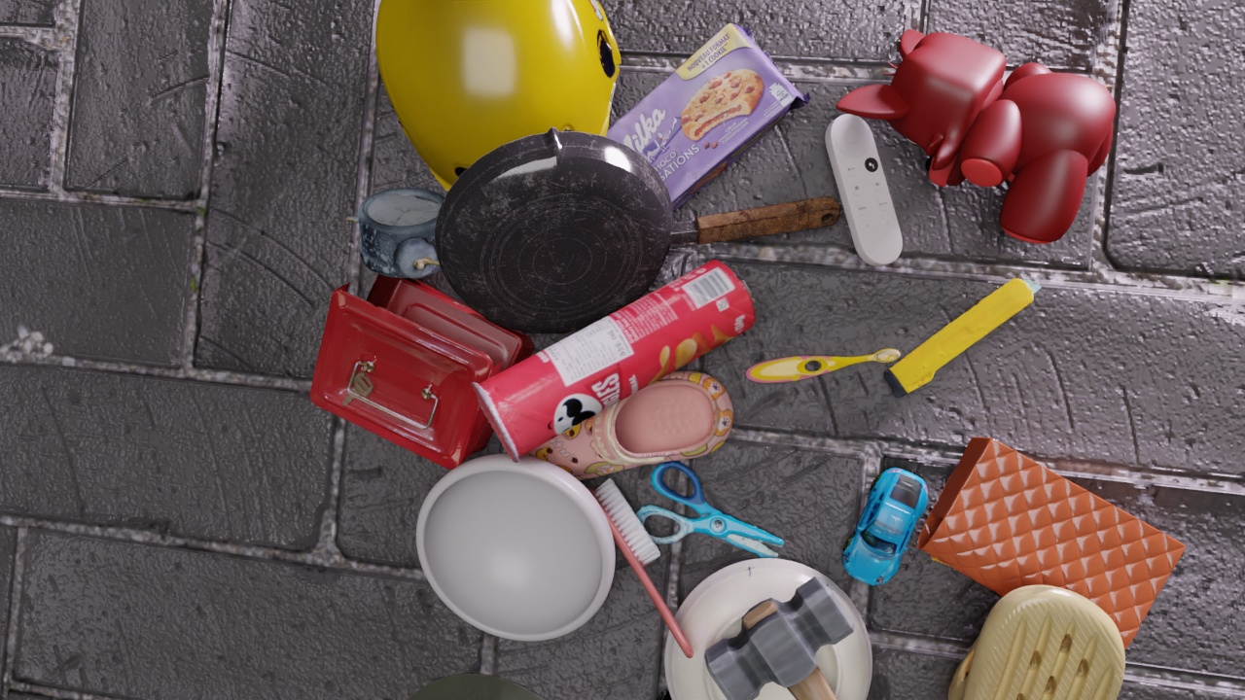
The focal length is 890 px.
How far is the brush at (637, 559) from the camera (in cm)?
78.0
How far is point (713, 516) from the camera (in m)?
0.80
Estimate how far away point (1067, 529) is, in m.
0.71
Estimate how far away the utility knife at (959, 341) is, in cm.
77.1
